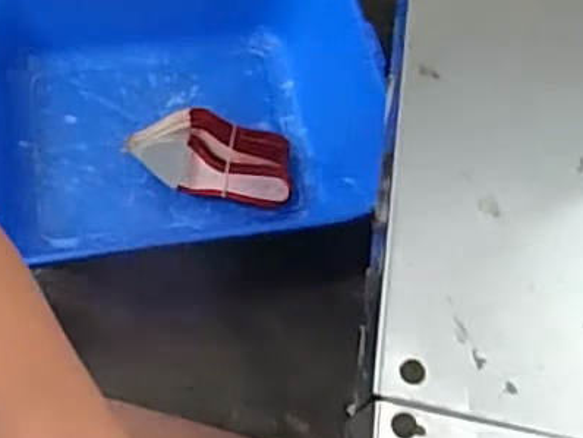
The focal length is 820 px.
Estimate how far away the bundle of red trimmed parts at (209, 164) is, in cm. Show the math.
Edges: (129, 136), (293, 191)
Actual span ~ 24.8 cm
Apparent span = sqrt((293 - 129)**2 + (191 - 136)**2) = 173 px
Distance from the camera = focal length * actual span / apparent span = 820 * 24.8 / 173 = 117.5 cm
